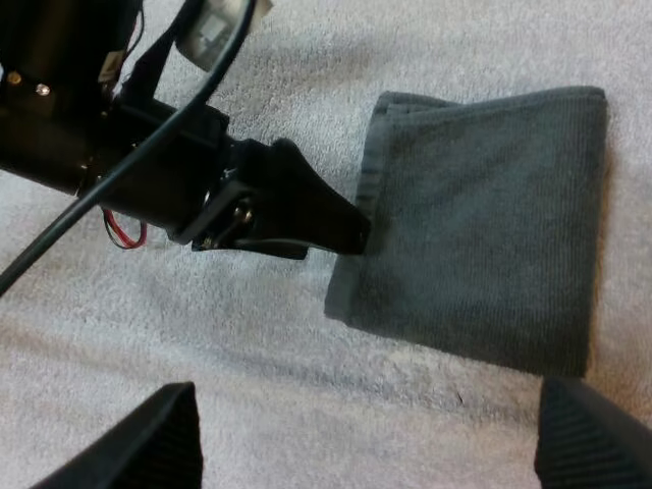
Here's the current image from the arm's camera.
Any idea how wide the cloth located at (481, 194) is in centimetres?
12.2 centimetres

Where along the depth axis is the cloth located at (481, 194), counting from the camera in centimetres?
34.4 centimetres

